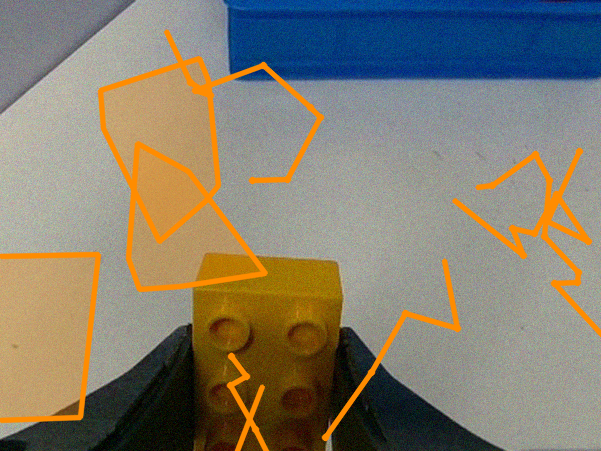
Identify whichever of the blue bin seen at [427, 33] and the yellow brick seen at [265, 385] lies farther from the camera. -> The blue bin, by depth.
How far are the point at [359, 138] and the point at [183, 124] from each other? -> Best guess: 5.6 inches.
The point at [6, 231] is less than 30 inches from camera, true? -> yes
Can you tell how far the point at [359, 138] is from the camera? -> It's 19.4 inches away.
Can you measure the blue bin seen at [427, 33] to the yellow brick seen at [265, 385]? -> Approximately 16.2 inches.
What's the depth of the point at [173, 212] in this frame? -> 17.5 inches or so.
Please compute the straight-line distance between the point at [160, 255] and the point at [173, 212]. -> Estimated: 1.4 inches.
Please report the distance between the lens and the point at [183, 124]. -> 19.0 inches or so.
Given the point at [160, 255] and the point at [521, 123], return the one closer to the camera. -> It's the point at [160, 255].
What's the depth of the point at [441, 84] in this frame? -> The point at [441, 84] sits about 20.8 inches away.
